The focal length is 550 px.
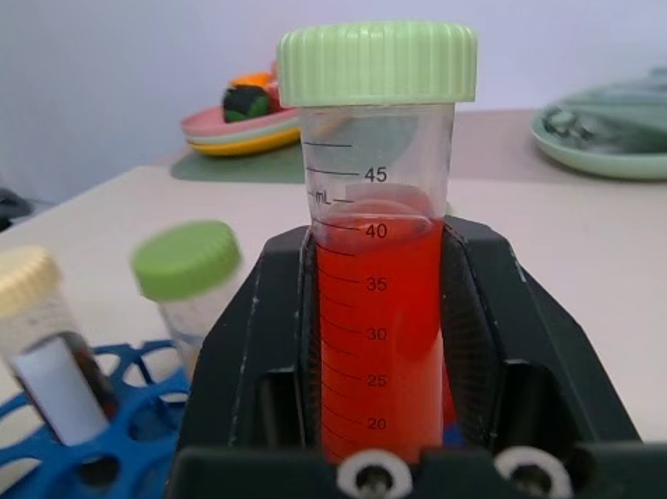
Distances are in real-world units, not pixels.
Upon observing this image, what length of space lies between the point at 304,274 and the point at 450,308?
2.6 centimetres

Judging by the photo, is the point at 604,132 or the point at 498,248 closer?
the point at 498,248

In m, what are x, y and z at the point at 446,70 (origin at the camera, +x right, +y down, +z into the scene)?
(0.016, -0.025, 0.078)

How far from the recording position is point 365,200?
8.8 centimetres

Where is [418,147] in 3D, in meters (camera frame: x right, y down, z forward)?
(0.013, -0.016, 0.085)

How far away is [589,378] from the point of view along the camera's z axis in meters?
0.064

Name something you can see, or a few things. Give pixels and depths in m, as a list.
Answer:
- red tube [379,309]: 0.095 m

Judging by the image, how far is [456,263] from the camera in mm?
89

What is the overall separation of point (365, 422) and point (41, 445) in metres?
0.158

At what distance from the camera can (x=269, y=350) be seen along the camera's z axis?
67 millimetres

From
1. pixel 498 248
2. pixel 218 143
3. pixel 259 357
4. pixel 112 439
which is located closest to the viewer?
pixel 259 357

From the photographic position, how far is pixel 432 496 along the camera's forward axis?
0.181ft

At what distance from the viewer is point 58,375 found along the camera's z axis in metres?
0.192

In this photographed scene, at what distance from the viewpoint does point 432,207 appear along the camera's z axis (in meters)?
0.092

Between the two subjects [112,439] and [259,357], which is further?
[112,439]

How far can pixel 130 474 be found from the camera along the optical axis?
185 millimetres

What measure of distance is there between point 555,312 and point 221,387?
0.142ft

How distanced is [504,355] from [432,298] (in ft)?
0.108
